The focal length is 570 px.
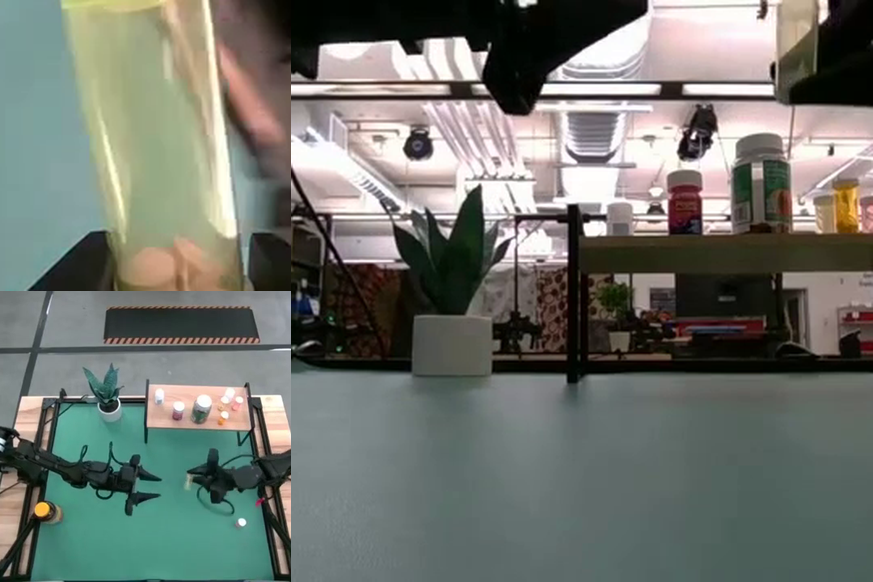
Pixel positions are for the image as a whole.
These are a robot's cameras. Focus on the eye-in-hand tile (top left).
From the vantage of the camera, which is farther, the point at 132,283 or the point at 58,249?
the point at 58,249

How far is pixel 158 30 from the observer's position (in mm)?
79

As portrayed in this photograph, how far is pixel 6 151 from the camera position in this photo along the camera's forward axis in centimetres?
38.4

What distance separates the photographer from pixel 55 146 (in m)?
0.43

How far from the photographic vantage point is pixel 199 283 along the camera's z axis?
0.09 m

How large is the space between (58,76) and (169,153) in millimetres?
403

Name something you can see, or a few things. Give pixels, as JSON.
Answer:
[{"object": "greenish-clear bottle", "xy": [155, 144]}]

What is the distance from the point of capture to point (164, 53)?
8.0 cm

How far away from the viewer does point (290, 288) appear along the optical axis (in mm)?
85

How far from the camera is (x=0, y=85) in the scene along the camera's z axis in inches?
16.12

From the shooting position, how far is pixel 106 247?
95 millimetres

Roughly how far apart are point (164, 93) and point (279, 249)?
0.115 ft

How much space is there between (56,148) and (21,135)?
0.116ft

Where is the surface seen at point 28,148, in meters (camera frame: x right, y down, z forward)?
(-0.082, 0.002, 0.405)

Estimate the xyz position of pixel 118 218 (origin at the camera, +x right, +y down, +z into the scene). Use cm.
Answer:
(-0.4, 1.1, 8.9)

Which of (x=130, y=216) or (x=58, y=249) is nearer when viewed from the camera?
(x=130, y=216)

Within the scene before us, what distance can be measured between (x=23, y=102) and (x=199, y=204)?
352 millimetres
